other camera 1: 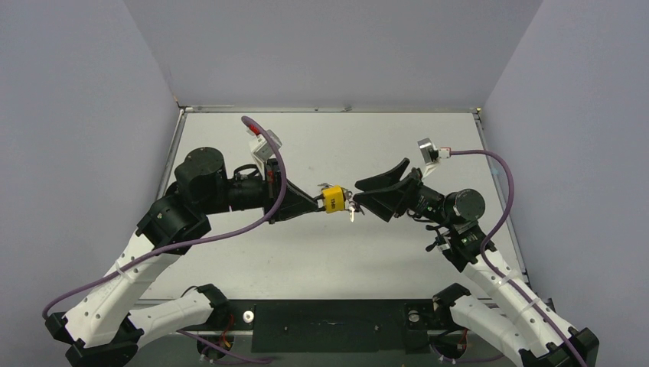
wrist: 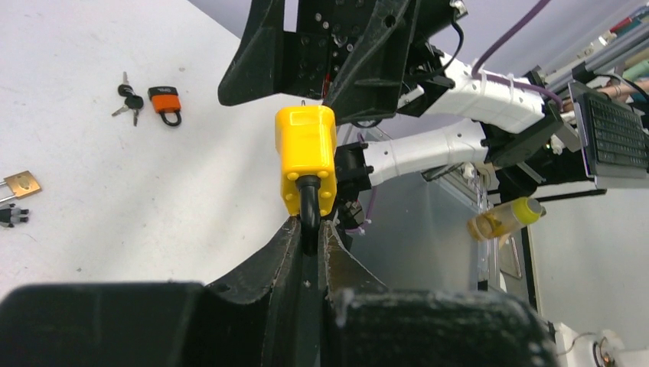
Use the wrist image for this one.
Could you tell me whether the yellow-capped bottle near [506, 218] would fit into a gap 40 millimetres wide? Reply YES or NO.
NO
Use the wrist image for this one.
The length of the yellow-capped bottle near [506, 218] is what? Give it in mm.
approx. 183 millimetres
